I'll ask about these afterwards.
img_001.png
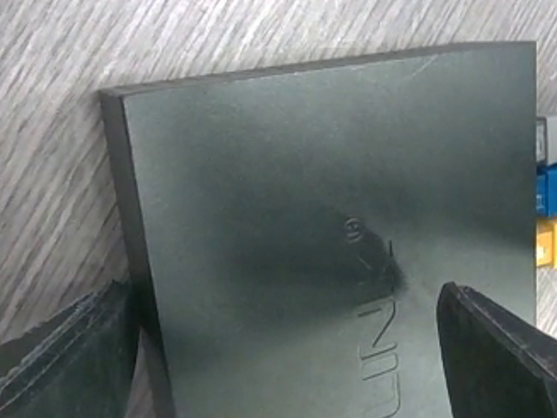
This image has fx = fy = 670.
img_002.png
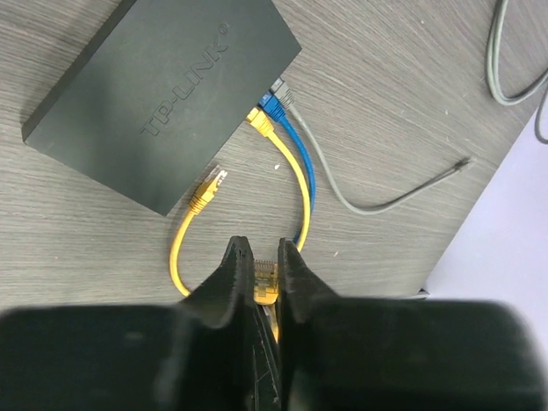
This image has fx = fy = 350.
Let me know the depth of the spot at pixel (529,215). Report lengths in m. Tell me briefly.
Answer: Measured from the camera, the spot at pixel (529,215) is 0.635 m away.
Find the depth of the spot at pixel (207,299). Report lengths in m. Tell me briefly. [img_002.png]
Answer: From the lens, the spot at pixel (207,299) is about 0.083 m away.
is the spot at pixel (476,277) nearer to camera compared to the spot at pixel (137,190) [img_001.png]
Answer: no
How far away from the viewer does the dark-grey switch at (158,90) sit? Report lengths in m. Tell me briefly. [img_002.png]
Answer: The estimated depth of the dark-grey switch at (158,90) from the camera is 0.204 m.
